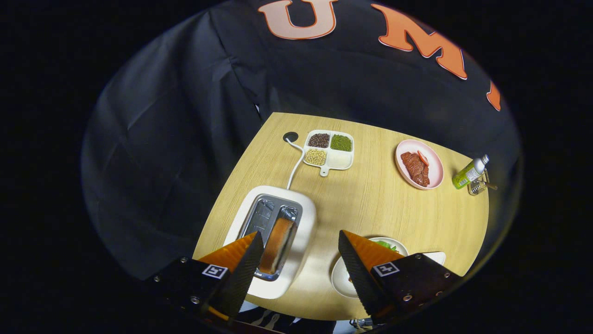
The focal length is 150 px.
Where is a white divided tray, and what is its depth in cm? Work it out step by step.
Pixel: (329, 150)
Endpoints: (302, 151), (353, 156)
Size in pixels = √((353 - 302)² + (156 - 151)²) = 51 px
Actual size ≈ 16.3 cm
Distance from the camera = focal length · actual size / size in pixels = 150 · 16.3 / 51 = 47.9 cm
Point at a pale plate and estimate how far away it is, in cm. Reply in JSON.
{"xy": [340, 278], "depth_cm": 26.3}
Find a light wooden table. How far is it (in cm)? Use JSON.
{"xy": [371, 203], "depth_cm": 37.7}
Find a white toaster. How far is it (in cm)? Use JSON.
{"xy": [303, 231], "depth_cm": 20.7}
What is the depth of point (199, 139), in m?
0.631
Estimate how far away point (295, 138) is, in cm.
54.0
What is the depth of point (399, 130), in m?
0.576
